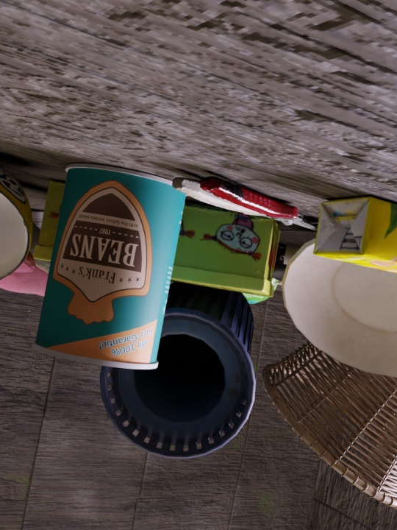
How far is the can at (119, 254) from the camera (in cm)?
54.0
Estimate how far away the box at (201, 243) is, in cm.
66.3
